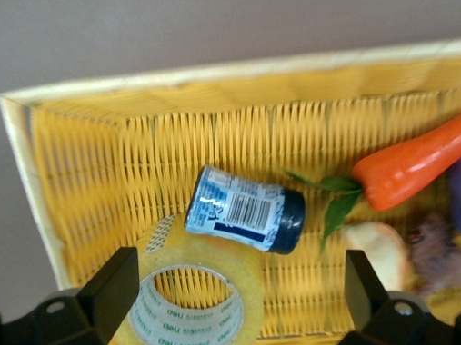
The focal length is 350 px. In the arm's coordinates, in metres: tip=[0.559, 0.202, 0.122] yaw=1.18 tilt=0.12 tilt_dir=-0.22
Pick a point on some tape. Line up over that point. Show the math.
Tape: at (155, 322)
Where the gripper would land: (249, 188)
Offset right in the picture ≈ -0.078 m
Offset up in the picture ≈ -0.116 m
Picture right, in the arm's axes = (cos(yaw), sin(yaw)) = (cos(1.18), sin(1.18)) = (0.381, 0.925)
Picture up, in the arm's axes = (-sin(yaw), cos(yaw)) = (-0.925, 0.381)
Move = offset right × picture right + offset up × picture up = -0.078 × (0.381, 0.925) + (-0.116) × (-0.925, 0.381) = (0.078, -0.116) m
Goal = tip + move = (0.559, 0.202) + (0.078, -0.116) = (0.637, 0.086) m
Length of the move = √(0.078² + (-0.116)²) = 0.140 m
Lined up already (within 0.02 m)? 0.140 ≥ 0.02, so no
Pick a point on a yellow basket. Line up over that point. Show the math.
Yellow basket: at (112, 151)
Where the gripper would land: (249, 188)
Offset right in the picture ≈ -0.103 m
Offset up in the picture ≈ 0.020 m
Picture right, in the arm's axes = (cos(yaw), sin(yaw)) = (cos(1.18), sin(1.18)) = (0.381, 0.925)
Picture up, in the arm's axes = (-sin(yaw), cos(yaw)) = (-0.925, 0.381)
Move = offset right × picture right + offset up × picture up = -0.103 × (0.381, 0.925) + 0.020 × (-0.925, 0.381) = (-0.058, -0.088) m
Goal = tip + move = (0.559, 0.202) + (-0.058, -0.088) = (0.501, 0.114) m
Length of the move = √((-0.058)² + (-0.088)²) = 0.105 m
Lined up already (within 0.02 m)? 0.105 ≥ 0.02, so no
